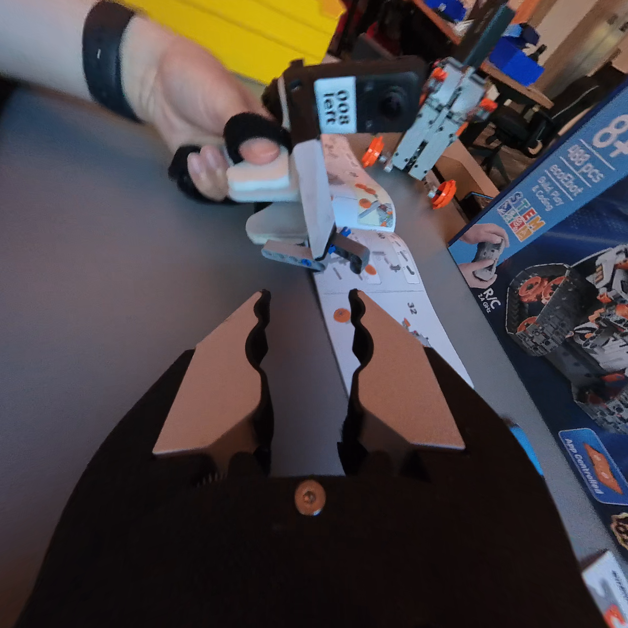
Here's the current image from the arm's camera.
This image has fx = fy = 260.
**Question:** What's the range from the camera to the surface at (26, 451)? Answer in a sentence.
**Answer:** The estimated depth of the surface at (26, 451) from the camera is 11.6 centimetres.

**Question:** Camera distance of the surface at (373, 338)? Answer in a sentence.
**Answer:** The distance between the camera and the surface at (373, 338) comes out to 9.7 centimetres.

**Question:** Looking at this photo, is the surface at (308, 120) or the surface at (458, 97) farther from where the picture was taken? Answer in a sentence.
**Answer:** In this photo, of the surface at (308, 120) and the surface at (458, 97), the more distant one is the surface at (458, 97).

